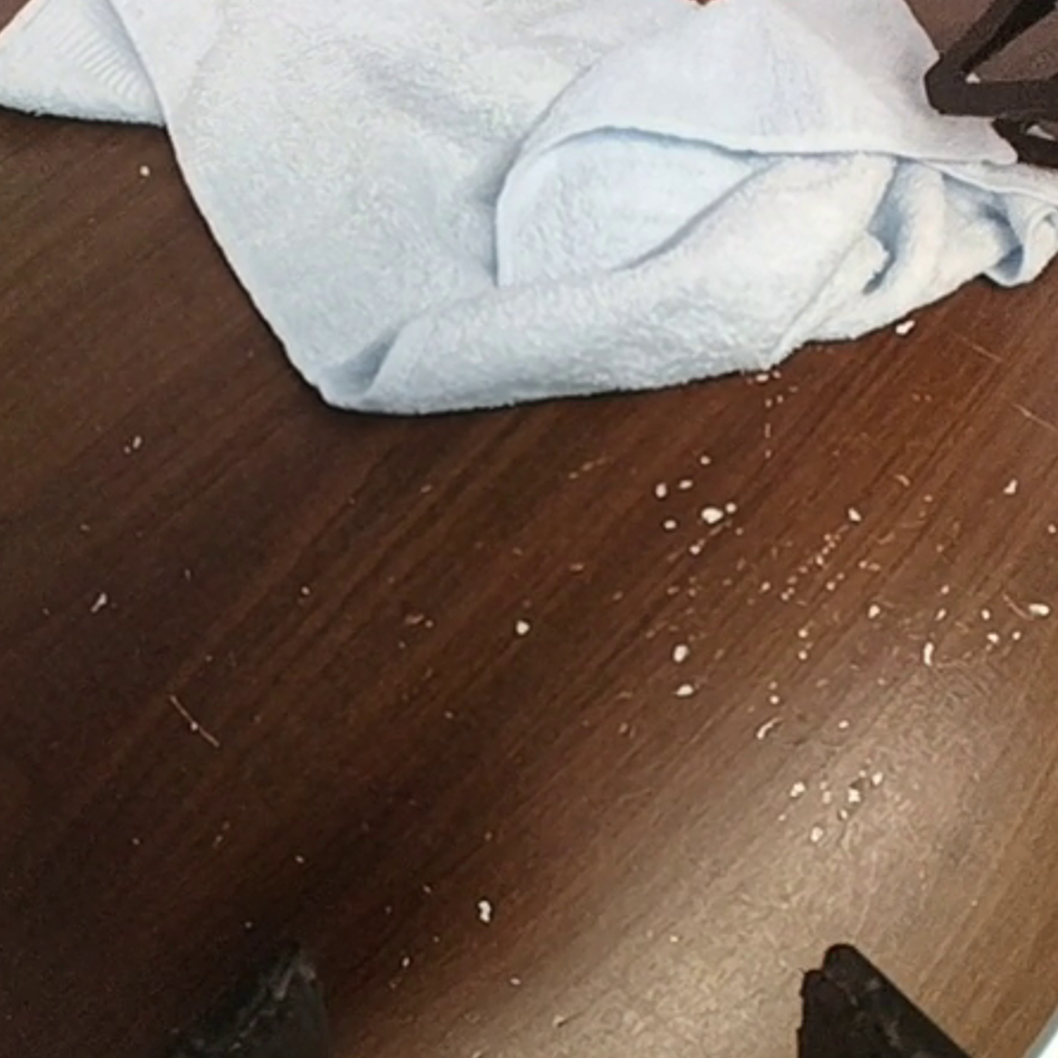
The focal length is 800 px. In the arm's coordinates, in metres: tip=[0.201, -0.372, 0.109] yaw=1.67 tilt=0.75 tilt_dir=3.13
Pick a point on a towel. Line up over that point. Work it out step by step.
Towel: at (483, 196)
Spot straight below the gripper: (522, 918)
Offset right in the picture ≈ -0.018 m
Offset up in the picture ≈ 0.205 m
Picture right, in the arm's axes = (cos(yaw), sin(yaw)) = (cos(1.67), sin(1.67)) = (-0.099, 0.995)
Picture up, in the arm's axes = (-sin(yaw), cos(yaw)) = (-0.995, -0.099)
Move = offset right × picture right + offset up × picture up = -0.018 × (-0.099, 0.995) + 0.205 × (-0.995, -0.099) = (-0.202, -0.038) m
Target = tip + move = (0.201, -0.372) + (-0.202, -0.038) = (-0.001, -0.410) m
Length of the move = √((-0.202)² + (-0.038)²) = 0.206 m
Lined up already (within 0.02 m)? 0.206 ≥ 0.02, so no
